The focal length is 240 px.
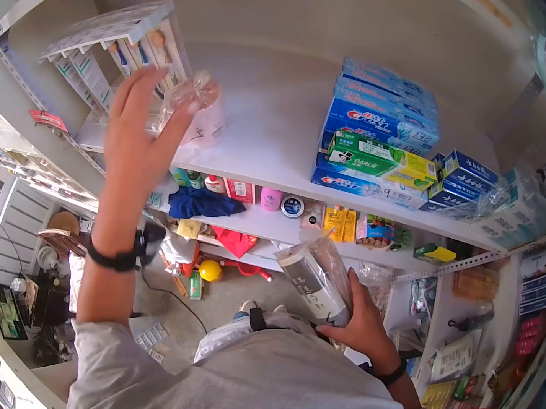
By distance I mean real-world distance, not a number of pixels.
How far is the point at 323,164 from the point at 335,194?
0.260ft

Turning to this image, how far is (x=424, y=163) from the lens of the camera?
0.32m

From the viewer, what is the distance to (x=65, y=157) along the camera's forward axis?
1.07 meters

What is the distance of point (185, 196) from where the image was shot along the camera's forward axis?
29.06 inches

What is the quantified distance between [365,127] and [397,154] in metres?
0.07

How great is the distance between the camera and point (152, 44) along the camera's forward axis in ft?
0.95

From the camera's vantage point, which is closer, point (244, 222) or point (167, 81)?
point (167, 81)

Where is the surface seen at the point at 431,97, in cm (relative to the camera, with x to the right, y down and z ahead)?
(32.3, -21.0, 35.5)

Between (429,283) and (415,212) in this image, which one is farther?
(429,283)

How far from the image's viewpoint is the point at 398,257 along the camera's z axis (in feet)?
3.12

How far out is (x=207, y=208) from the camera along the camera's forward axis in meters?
0.72

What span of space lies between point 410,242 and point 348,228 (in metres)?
0.25

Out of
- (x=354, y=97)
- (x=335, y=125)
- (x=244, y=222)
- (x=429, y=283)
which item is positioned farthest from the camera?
(x=429, y=283)

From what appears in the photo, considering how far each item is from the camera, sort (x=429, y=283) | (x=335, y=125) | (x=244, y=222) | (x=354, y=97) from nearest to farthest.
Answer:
(x=354, y=97)
(x=335, y=125)
(x=244, y=222)
(x=429, y=283)

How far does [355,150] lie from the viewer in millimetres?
321

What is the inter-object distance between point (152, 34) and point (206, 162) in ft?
0.83

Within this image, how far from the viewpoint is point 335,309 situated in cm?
38.8

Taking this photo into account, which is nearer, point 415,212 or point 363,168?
point 363,168

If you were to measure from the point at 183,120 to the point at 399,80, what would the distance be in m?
0.40

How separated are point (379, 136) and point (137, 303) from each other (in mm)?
2028

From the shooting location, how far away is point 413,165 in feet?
1.05

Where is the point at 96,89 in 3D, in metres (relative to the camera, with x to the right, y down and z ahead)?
(-0.342, -0.236, 0.329)

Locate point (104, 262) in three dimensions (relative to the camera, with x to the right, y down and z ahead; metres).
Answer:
(-0.208, 0.073, 0.235)
